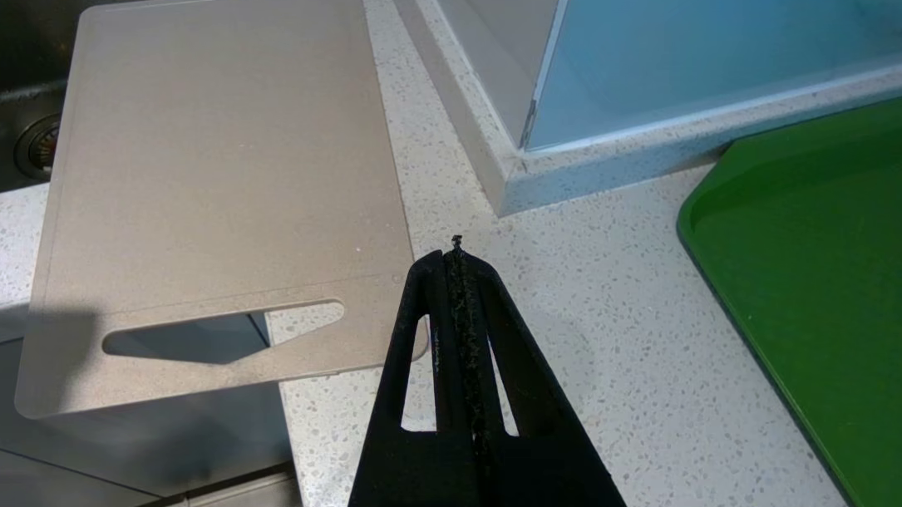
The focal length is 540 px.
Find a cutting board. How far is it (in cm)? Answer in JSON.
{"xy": [223, 179], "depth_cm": 37.9}
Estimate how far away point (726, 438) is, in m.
0.293
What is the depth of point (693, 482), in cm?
28.3
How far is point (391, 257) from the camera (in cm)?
34.7
